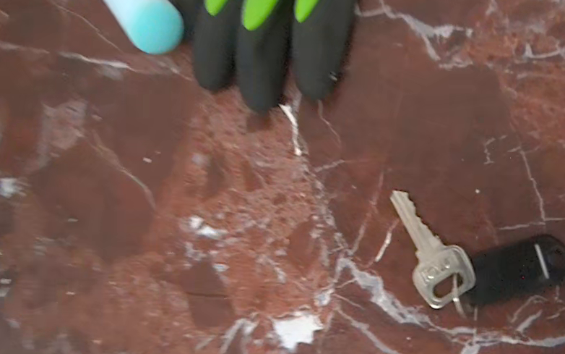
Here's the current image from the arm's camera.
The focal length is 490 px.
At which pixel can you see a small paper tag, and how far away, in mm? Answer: This image doesn't seem to have a small paper tag in it.
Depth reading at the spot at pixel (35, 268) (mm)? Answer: 273 millimeters
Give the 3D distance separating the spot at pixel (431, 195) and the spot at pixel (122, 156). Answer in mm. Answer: 160 millimeters
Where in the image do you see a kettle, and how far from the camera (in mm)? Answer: I can't spot any kettle.
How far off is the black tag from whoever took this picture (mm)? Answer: 193 millimeters
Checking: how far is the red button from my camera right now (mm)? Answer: This photo doesn't show any red button.
